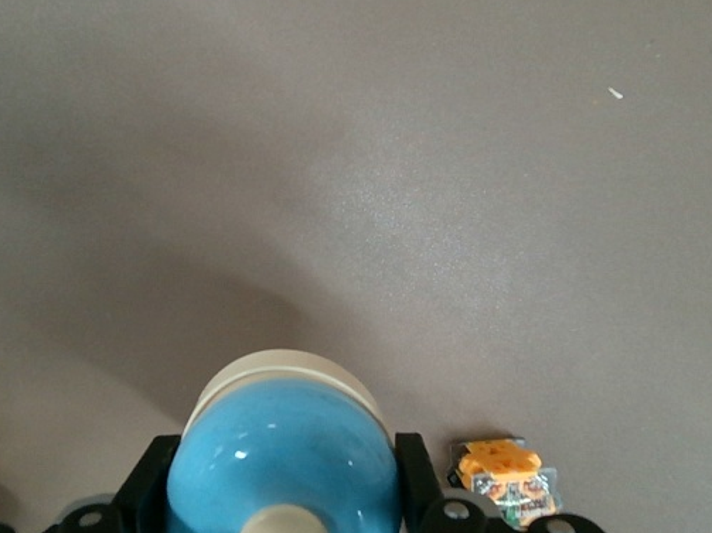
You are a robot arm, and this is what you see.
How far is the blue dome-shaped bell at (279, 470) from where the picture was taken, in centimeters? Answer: roughly 12.5 cm
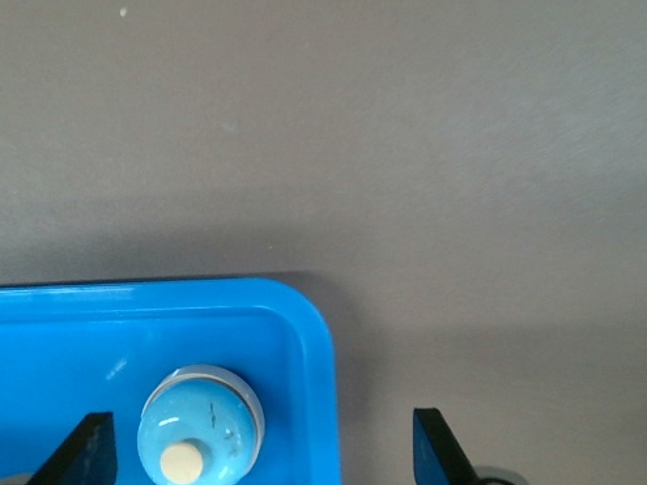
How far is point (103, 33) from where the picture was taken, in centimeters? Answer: roughly 25.5 cm
